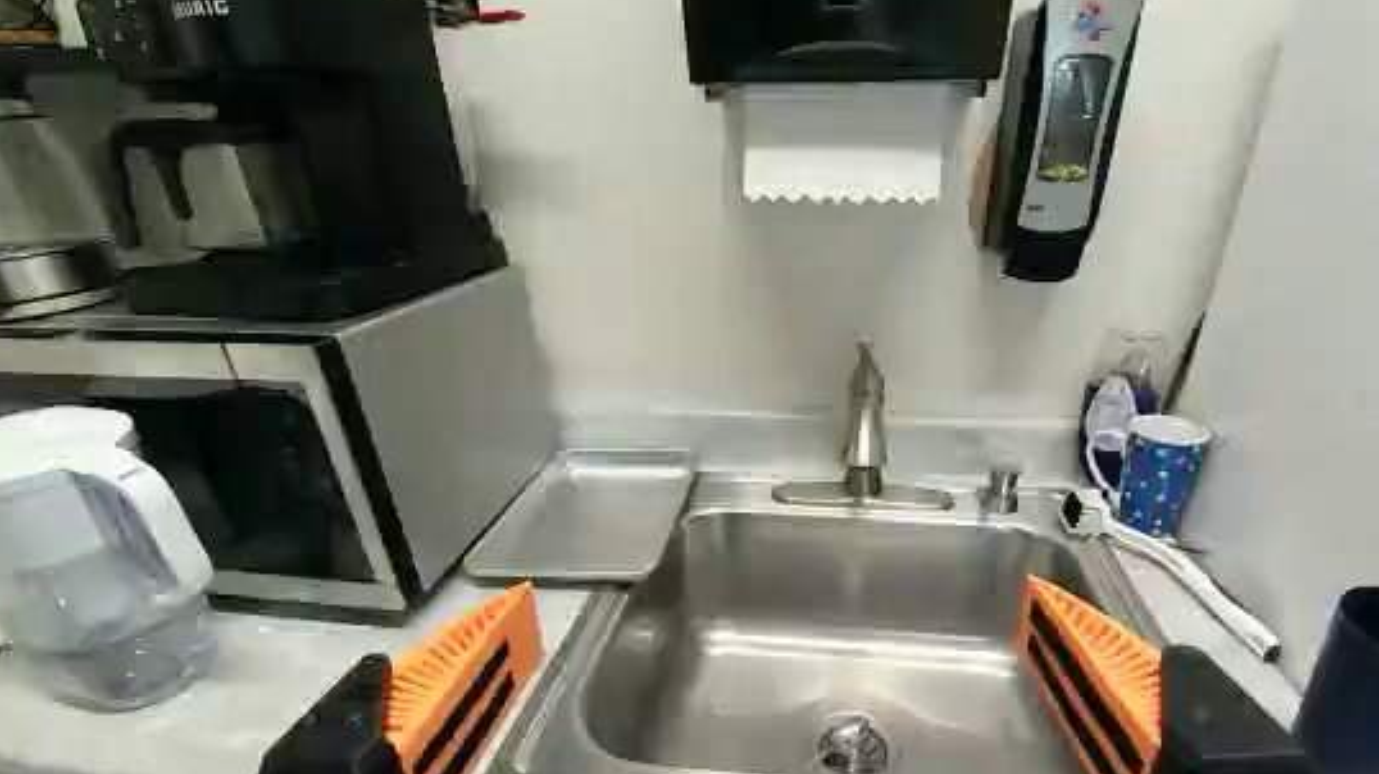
> Please state which is smaller in reality, the black coffee maker or the blue patterned cup.
blue patterned cup
> Where is the microwave at (x=337, y=457) relative to the blue patterned cup in the image, left or right?
left
> Which side of the blue patterned cup is the black coffee maker on in the image, left or right?
left
